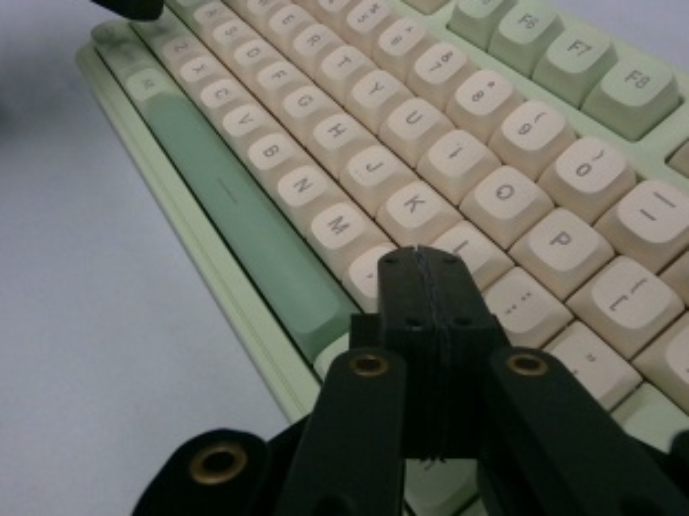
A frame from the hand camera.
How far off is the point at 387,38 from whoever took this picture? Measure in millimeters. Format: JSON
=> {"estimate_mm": 157}
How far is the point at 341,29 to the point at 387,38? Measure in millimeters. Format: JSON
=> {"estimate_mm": 24}
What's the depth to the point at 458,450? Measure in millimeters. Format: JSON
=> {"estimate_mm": 72}
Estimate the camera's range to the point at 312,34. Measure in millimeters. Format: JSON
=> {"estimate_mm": 173}
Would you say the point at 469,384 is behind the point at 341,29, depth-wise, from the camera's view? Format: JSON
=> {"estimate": false}
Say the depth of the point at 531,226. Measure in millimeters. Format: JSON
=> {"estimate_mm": 117}
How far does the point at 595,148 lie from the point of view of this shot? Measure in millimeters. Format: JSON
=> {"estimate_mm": 115}
